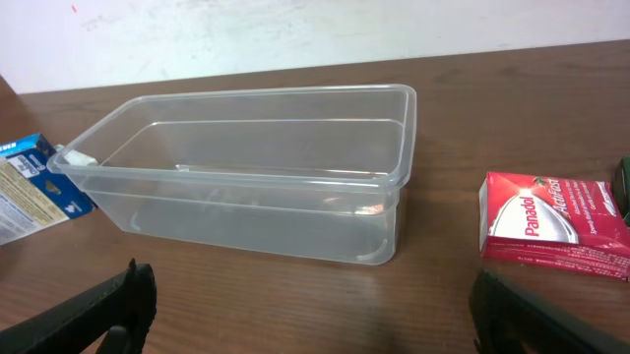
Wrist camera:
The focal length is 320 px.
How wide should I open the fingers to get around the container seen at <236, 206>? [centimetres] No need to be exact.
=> Around 15 centimetres.
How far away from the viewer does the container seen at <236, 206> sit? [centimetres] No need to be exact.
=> Around 24 centimetres.
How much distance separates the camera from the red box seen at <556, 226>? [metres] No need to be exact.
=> Around 0.22 metres.
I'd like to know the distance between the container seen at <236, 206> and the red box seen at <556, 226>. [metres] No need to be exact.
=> Around 0.22 metres.
